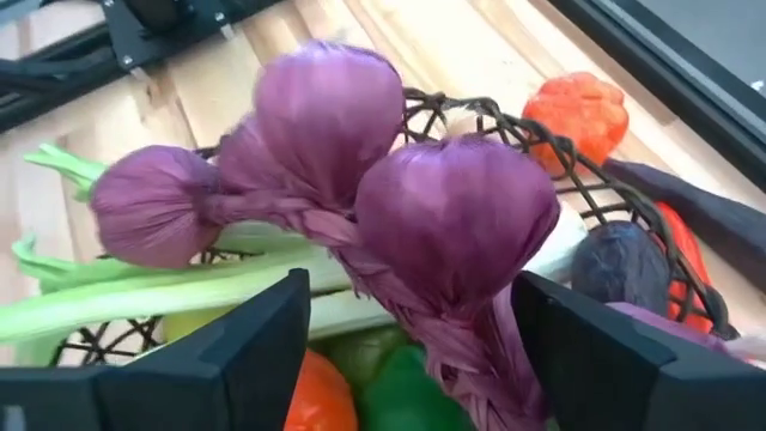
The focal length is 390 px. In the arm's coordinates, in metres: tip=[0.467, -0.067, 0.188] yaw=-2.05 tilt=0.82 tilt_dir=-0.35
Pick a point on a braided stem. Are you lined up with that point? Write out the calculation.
Braided stem: pixel (438, 343)
Where the gripper would land, going straight down: (418, 284)
Gap right in the picture: about 0.004 m
Gap up in the picture: about -0.015 m
Picture right, in the arm's axes = (cos(yaw), sin(yaw)) = (cos(-2.05), sin(-2.05)) = (-0.461, -0.887)
Picture up, in the arm's axes = (-sin(yaw), cos(yaw)) = (0.887, -0.461)
Move = gap right * picture right + gap up * picture up = 0.004 * (-0.461, -0.887) + (-0.015) * (0.887, -0.461) = (-0.015, 0.003) m
Target = tip + move = (0.467, -0.067) + (-0.015, 0.003) = (0.452, -0.064) m
Distance to move = sqrt((-0.015)^2 + 0.003^2) = 0.015 m
Lined up (within 0.02 m)? 0.015 < 0.02, so yes
